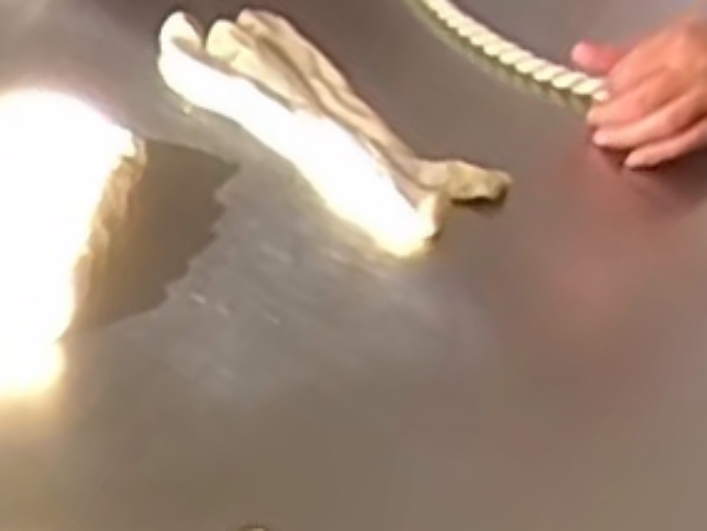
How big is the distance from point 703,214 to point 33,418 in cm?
50.0

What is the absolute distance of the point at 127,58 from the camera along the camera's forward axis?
0.980 metres

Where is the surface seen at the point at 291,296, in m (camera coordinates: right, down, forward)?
(-0.035, 0.017, 0.807)

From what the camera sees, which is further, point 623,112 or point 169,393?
point 623,112

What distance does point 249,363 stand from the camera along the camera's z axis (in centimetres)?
76.4

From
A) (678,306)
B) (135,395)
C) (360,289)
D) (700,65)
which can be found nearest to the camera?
(135,395)

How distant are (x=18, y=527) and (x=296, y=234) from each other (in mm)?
251

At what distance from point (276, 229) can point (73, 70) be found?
19.1 cm

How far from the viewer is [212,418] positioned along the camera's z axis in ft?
2.473

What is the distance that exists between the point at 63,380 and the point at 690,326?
0.548 meters

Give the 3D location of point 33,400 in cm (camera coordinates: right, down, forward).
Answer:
(-16.9, 7.1, 74.7)

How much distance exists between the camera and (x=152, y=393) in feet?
2.468

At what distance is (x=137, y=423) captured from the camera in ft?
2.443

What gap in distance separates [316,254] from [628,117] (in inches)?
9.37

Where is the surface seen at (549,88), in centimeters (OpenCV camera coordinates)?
(13.5, -12.3, 101.9)

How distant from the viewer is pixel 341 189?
91.0cm

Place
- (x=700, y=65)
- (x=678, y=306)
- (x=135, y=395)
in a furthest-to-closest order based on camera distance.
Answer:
1. (x=678, y=306)
2. (x=700, y=65)
3. (x=135, y=395)

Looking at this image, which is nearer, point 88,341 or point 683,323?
point 88,341

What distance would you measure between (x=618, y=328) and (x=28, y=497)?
0.558m

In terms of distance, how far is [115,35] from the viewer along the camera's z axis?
39.58 inches

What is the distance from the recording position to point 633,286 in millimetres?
1083

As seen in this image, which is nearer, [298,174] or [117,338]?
[117,338]

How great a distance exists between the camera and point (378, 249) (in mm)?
874
